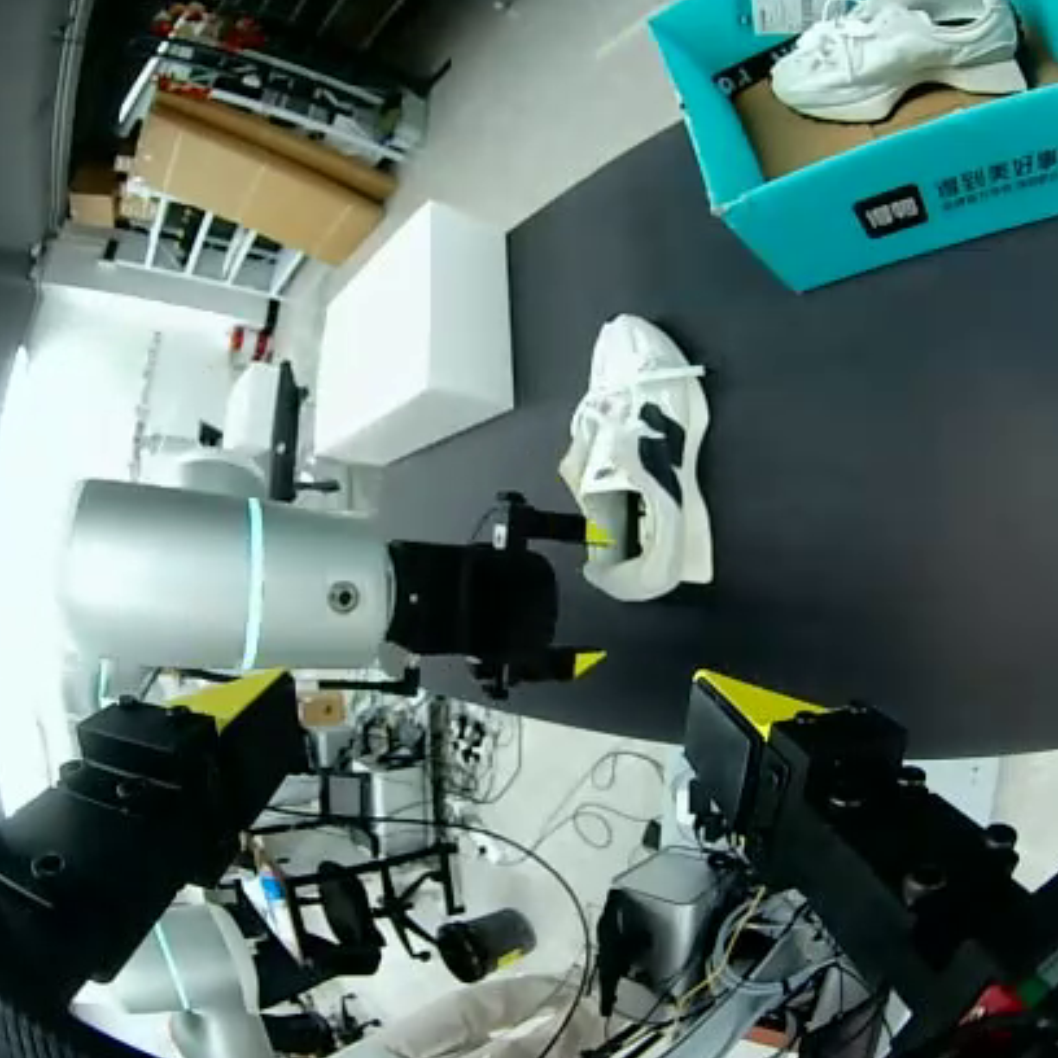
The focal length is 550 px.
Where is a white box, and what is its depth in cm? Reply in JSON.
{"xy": [416, 353], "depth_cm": 67.5}
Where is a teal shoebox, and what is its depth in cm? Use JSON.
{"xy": [831, 200], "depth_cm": 29.9}
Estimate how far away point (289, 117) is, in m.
2.628
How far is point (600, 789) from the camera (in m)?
1.432
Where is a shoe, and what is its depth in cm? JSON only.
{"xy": [639, 418], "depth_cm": 48.4}
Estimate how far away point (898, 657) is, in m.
0.333
